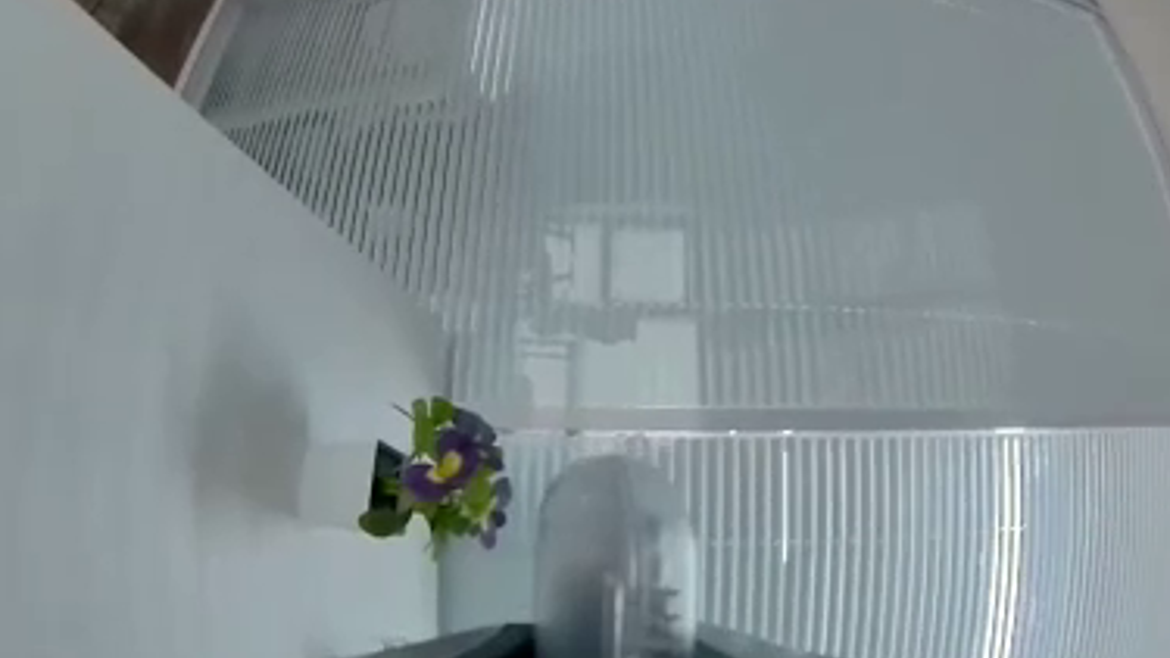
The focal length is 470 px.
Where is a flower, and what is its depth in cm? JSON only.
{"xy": [447, 481], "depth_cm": 32.2}
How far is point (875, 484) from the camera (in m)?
0.577
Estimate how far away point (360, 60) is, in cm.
71.7
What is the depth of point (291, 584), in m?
0.320
